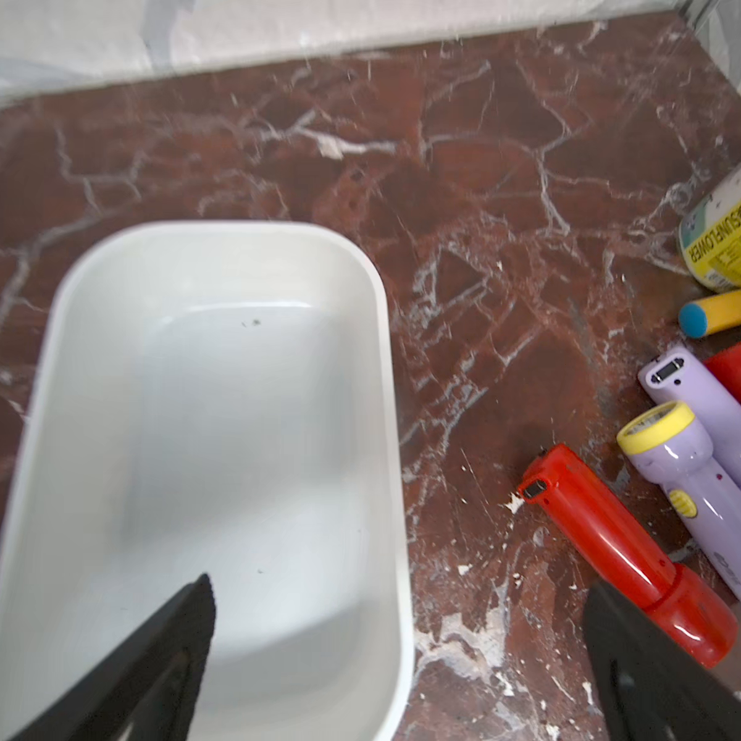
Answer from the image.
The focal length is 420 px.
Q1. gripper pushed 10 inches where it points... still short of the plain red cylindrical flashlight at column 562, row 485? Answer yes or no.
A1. no

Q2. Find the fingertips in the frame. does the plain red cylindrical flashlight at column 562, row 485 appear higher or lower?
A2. higher

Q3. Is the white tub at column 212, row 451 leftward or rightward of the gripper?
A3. left

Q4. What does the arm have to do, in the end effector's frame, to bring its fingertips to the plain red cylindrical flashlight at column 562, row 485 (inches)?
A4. 3.7 right, 3.0 down and 4.8 forward

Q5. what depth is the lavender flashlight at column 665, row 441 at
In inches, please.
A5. 9.7

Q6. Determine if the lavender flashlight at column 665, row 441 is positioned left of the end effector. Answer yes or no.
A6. no

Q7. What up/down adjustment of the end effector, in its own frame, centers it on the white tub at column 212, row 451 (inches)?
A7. 2.7 down

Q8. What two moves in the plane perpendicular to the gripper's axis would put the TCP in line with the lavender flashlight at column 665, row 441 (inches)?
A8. 6.3 right and 2.4 down

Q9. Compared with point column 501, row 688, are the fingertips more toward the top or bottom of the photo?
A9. top

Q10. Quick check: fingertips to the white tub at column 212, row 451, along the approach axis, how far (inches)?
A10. 5.6

